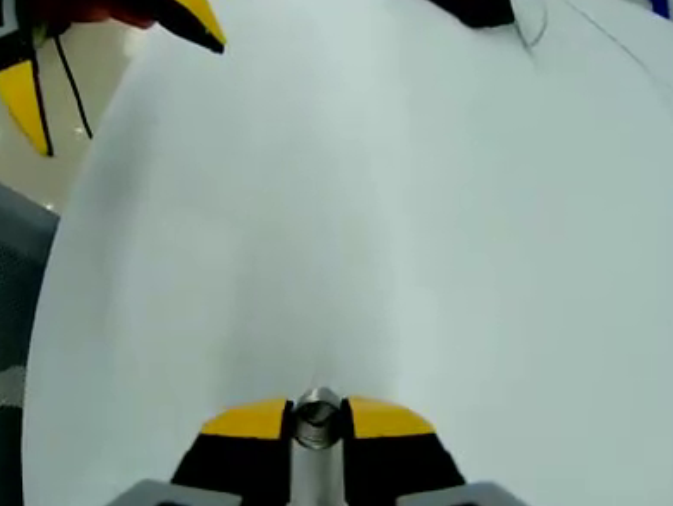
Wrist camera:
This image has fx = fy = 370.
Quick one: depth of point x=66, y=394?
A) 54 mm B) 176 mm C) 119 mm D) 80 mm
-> B)
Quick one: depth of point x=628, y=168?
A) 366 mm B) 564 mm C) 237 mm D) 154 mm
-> C)
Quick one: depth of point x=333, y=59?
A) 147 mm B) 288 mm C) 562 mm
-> B)
